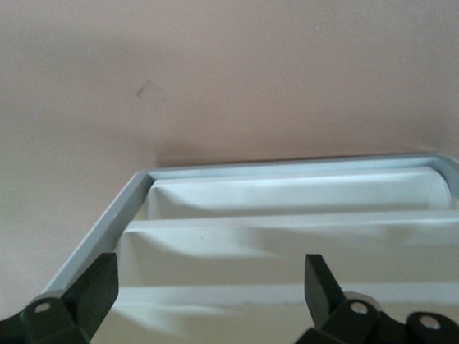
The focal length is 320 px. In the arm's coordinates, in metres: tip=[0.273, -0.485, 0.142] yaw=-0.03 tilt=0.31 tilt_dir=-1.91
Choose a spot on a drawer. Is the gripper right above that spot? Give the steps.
Drawer: at (254, 298)
Going straight down, the gripper lands at: (234, 160)
Error right in the picture ~ 0.022 m
Error up in the picture ~ -0.011 m
Picture right, in the arm's axes = (cos(yaw), sin(yaw)) = (cos(-0.03), sin(-0.03)) = (1.000, -0.030)
Picture up, in the arm's axes = (-sin(yaw), cos(yaw)) = (0.030, 1.000)
Move = error right * picture right + error up * picture up = 0.022 * (1.000, -0.030) + (-0.011) * (0.030, 1.000) = (0.022, -0.012) m
Target = tip + move = (0.273, -0.485) + (0.022, -0.012) = (0.295, -0.497) m
Distance to move = sqrt(0.022**2 + (-0.012)**2) = 0.025 m
Lined up (within 0.02 m)? 0.025 >= 0.02, so no
